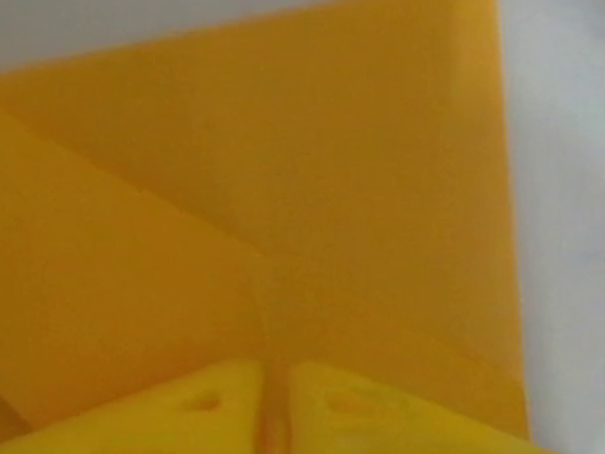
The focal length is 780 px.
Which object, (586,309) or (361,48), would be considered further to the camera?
(586,309)

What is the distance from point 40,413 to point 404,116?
5.6 centimetres

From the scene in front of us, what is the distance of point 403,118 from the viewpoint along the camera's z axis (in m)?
0.100

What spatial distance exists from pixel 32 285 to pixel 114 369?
13 millimetres

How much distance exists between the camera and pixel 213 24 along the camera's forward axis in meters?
0.082

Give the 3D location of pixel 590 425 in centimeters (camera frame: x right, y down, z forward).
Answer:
(5.0, 3.4, 14.0)

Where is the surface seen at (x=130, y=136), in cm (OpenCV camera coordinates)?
(-1.7, -0.9, 7.8)

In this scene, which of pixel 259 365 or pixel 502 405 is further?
pixel 502 405

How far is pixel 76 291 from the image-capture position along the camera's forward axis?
0.077 m

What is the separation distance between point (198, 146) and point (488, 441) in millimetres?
41

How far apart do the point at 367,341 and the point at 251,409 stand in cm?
2.8

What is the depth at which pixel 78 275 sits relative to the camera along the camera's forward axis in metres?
0.076

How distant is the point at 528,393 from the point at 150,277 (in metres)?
0.073

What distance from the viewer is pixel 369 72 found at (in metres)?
0.095

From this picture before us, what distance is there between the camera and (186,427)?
75mm

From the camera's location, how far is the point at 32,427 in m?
0.077

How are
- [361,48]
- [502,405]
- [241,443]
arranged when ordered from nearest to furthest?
[241,443]
[361,48]
[502,405]

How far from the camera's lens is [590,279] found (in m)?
0.131

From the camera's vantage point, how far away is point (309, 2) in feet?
0.288

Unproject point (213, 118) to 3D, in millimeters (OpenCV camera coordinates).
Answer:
(-10, -12, 83)

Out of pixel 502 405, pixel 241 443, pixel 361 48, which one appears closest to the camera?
pixel 241 443

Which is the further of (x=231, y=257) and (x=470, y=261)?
(x=470, y=261)

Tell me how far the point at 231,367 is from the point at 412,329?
0.031 meters
